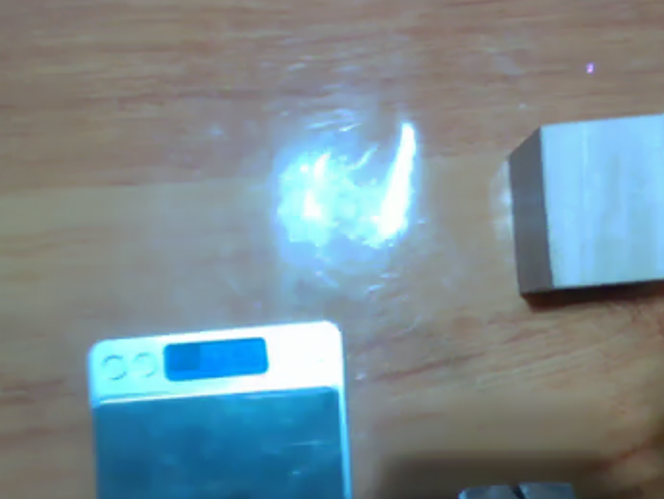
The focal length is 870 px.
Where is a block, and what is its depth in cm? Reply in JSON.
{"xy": [609, 205], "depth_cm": 30.6}
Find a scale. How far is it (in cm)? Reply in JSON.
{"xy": [226, 472], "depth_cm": 35.2}
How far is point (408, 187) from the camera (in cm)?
36.2
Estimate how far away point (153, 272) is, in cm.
36.3
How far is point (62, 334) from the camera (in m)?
0.364
